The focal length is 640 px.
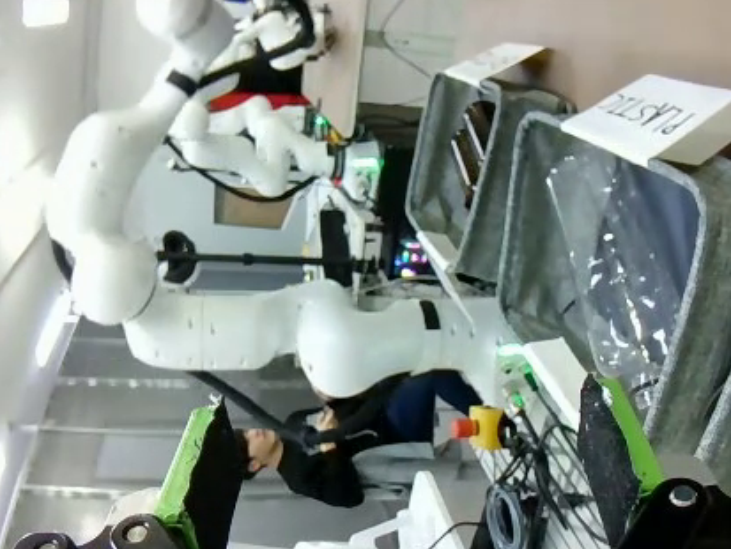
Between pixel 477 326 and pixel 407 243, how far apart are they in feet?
3.920

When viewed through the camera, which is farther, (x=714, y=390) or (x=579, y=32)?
(x=579, y=32)

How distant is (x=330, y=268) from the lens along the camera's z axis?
2202mm

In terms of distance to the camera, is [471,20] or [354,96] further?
[354,96]

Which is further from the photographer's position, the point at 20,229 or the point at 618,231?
the point at 20,229

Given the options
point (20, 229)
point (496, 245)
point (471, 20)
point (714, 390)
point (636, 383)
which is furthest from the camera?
point (20, 229)

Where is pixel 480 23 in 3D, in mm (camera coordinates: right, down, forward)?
(175, -383, 928)

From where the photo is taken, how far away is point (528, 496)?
0.992 m

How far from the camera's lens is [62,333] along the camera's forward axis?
14.907 feet

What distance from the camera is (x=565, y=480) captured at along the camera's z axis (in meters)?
0.916

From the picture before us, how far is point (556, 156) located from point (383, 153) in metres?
1.353

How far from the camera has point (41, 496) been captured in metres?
3.271

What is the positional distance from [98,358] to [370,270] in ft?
10.406

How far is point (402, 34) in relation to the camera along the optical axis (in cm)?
233.1

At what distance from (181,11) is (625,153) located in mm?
617

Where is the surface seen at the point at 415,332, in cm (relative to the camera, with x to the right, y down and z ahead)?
(7.1, 8.3, 93.1)

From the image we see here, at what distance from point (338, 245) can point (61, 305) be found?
329.7 cm

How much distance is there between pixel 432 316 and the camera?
3.159ft

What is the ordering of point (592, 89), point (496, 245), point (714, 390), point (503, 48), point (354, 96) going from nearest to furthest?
point (714, 390)
point (592, 89)
point (496, 245)
point (503, 48)
point (354, 96)

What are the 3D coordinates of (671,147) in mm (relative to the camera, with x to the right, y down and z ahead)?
(209, -86, 401)

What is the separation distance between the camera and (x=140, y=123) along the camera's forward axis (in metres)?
0.810

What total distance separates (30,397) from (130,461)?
0.848 meters

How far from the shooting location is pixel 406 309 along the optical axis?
944 millimetres
